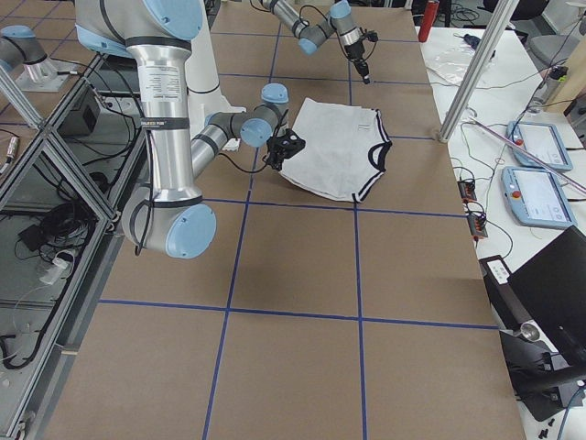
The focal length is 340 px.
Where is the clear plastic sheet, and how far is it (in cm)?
(452, 61), 197.2 cm
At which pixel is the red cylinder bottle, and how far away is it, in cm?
(429, 16), 198.1 cm
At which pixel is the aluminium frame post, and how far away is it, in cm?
(503, 15), 101.4 cm
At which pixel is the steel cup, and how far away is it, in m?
(530, 330), 1.053 m
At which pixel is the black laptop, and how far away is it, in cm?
(551, 286), 86.6 cm
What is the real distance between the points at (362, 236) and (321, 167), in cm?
33.2
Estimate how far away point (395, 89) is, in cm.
165.1
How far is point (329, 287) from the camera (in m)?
1.063
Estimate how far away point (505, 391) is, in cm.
89.7
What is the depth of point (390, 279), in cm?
108.2
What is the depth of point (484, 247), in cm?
126.7
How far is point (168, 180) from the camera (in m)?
0.664
